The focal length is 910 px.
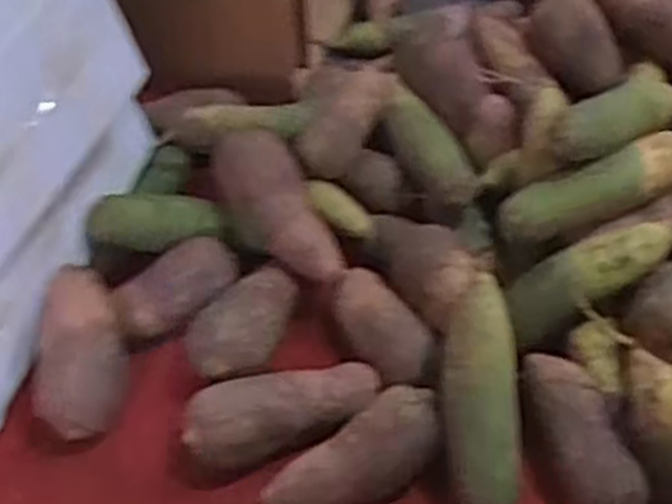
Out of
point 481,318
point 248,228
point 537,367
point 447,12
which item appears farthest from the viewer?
point 447,12

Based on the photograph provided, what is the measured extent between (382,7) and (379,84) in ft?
1.01

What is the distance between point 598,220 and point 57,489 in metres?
0.52

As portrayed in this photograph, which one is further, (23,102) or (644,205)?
(644,205)

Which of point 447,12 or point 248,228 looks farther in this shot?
point 447,12

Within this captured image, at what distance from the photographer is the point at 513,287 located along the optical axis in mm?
829

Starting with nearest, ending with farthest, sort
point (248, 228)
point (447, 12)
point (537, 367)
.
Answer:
point (537, 367), point (248, 228), point (447, 12)

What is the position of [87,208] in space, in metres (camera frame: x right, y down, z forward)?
(-0.239, -0.043, 0.877)

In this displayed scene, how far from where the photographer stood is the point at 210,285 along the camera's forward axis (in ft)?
2.81

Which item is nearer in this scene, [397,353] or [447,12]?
[397,353]

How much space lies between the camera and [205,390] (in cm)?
77.3

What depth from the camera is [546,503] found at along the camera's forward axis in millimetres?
733

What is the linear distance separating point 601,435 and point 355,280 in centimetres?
26.4

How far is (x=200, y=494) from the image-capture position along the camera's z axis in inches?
30.33

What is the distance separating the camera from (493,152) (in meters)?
0.93

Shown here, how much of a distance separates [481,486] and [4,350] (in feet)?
1.35

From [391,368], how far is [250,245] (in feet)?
0.69

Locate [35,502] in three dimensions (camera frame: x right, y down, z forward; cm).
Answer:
(-24.4, 20.2, 75.4)

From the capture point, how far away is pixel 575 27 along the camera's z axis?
963 millimetres

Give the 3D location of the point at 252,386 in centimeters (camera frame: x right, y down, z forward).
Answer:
(-6.9, 11.2, 76.8)

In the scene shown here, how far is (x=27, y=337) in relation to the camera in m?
0.80

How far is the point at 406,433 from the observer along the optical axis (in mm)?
733
